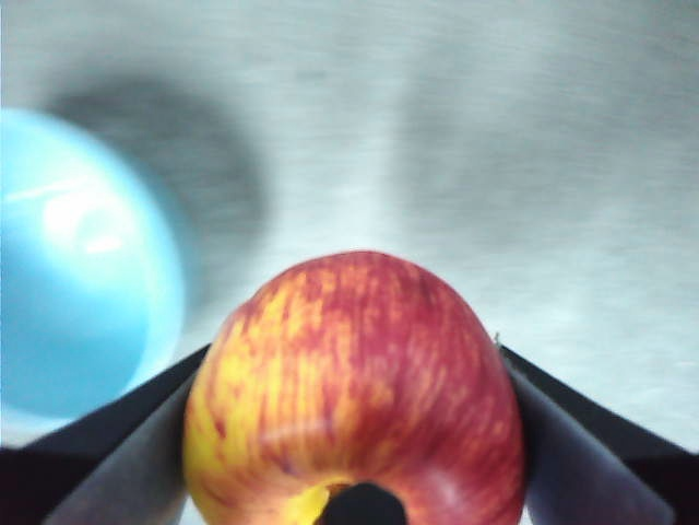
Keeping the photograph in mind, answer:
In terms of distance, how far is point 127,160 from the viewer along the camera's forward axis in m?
0.223

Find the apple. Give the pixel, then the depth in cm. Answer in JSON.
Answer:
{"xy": [355, 395], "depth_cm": 7.9}

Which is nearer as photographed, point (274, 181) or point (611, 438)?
point (611, 438)

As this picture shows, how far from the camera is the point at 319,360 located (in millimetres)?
82

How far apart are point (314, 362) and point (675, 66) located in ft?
0.618

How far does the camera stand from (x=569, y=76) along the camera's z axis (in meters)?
0.192

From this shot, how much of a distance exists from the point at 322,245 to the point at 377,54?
0.083 metres

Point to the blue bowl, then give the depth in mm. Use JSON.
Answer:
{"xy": [76, 264], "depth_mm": 236}

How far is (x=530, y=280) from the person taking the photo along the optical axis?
0.212 meters

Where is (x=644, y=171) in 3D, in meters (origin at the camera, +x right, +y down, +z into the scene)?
(0.114, -0.036, 0.196)

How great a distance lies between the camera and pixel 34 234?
9.18 inches

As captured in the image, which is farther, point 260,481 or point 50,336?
point 50,336

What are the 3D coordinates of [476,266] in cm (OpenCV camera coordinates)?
(5.1, 0.2, 21.3)

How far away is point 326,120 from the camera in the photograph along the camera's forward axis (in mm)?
208

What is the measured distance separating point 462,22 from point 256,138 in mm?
96

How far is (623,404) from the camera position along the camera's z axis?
0.714 feet

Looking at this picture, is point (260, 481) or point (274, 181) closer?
point (260, 481)

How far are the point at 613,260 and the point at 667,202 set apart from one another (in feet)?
0.099

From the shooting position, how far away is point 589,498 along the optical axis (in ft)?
0.286
